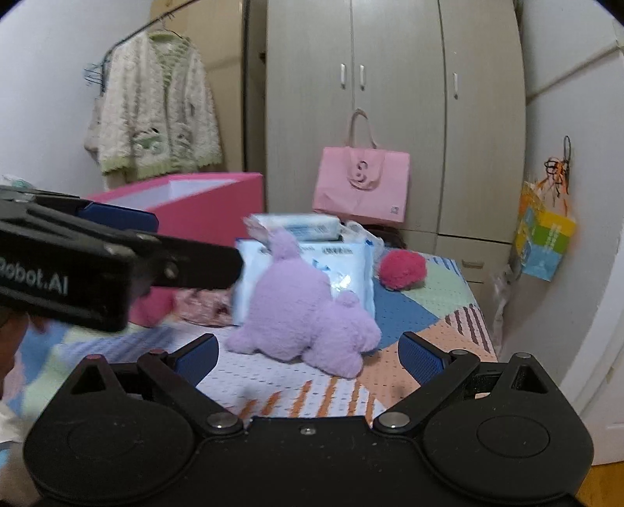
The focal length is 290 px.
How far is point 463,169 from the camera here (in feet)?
3.07

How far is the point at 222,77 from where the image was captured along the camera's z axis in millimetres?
1109

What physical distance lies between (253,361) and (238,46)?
4.621ft

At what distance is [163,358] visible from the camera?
0.09m

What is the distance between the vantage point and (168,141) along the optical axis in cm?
97.4

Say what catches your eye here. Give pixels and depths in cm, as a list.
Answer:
- red pom-pom (401, 268): 31.9 cm

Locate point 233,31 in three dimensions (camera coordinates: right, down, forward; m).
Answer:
(-0.347, -1.142, 1.001)

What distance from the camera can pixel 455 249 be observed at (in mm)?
1066

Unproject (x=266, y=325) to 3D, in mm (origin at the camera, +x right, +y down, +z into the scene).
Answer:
(-29, 39, 206)

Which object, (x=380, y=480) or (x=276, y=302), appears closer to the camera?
(x=380, y=480)

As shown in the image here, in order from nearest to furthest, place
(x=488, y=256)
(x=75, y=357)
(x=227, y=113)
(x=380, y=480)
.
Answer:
(x=380, y=480), (x=75, y=357), (x=488, y=256), (x=227, y=113)

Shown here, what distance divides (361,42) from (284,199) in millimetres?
725

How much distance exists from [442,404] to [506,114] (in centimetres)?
120.7

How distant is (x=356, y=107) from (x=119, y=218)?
40.92 inches

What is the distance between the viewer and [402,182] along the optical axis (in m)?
0.91

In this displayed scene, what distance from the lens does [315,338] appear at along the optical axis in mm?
200

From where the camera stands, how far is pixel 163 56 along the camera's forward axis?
2.736ft

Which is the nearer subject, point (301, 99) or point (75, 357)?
point (75, 357)
